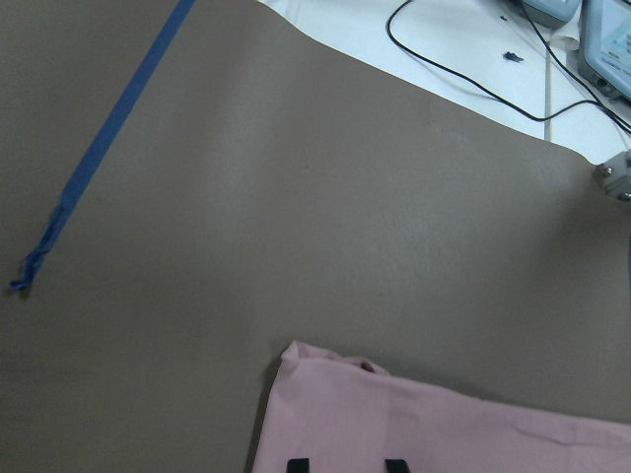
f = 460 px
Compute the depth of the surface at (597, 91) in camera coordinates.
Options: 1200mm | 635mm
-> 635mm
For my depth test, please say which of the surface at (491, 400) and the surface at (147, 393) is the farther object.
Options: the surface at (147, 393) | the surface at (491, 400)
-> the surface at (491, 400)
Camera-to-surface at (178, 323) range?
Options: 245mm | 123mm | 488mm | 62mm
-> 245mm
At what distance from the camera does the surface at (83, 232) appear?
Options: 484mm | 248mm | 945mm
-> 248mm
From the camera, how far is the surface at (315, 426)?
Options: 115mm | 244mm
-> 244mm
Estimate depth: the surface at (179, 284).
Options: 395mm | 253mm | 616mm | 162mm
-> 253mm
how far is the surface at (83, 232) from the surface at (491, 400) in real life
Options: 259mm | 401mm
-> 259mm
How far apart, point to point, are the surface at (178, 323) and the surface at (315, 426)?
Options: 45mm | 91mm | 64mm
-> 91mm
